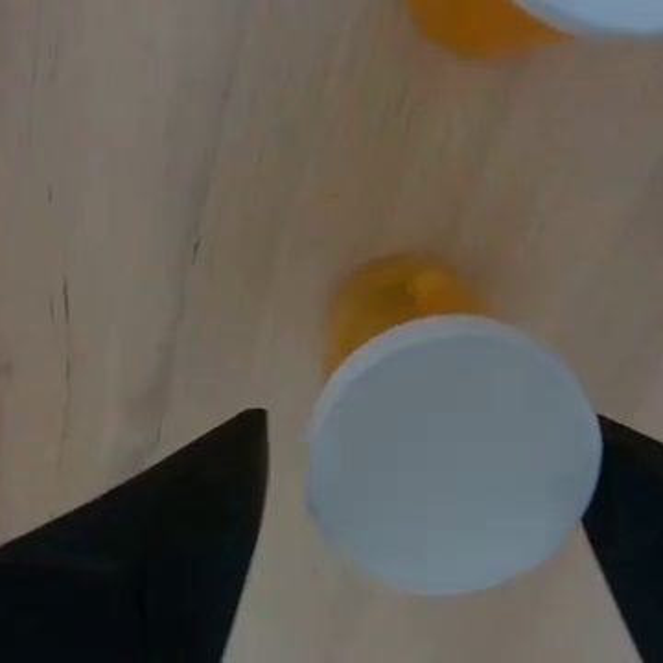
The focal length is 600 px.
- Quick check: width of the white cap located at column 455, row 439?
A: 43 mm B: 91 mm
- A
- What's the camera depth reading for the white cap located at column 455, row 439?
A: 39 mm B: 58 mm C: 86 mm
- C
